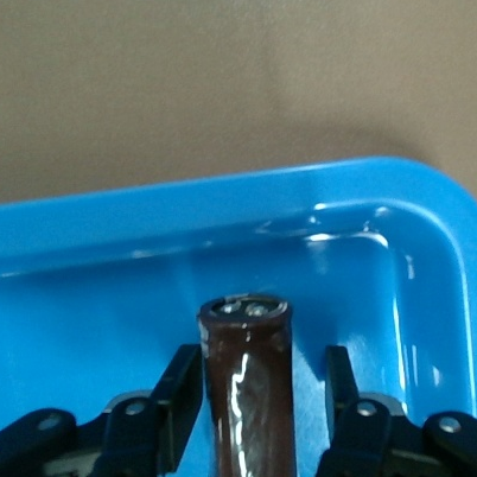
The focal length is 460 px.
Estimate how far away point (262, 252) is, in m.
0.156
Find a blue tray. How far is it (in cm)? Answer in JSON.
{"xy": [62, 301], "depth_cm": 15.4}
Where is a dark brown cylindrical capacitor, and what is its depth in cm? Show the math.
Position in the image: (246, 332)
Endpoints: (208, 395), (292, 392)
Span in pixels = √((292 − 208)² + (395 − 392)²) = 84 px
True span ≈ 2.5 cm
Depth = focal length × true span ÷ span in pixels = 460 × 2.5 ÷ 84 = 13.7 cm
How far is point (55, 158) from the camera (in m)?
0.151
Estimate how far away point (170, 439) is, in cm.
12.4
